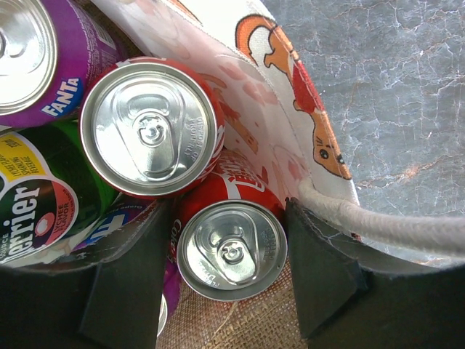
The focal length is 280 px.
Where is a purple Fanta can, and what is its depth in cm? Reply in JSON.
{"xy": [55, 50], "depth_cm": 10.8}
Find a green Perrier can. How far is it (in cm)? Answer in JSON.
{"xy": [54, 195], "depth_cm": 11.8}
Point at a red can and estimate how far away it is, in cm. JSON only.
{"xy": [152, 120], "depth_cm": 11.2}
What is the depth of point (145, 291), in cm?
9.1
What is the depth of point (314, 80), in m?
0.234
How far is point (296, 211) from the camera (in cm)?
12.1
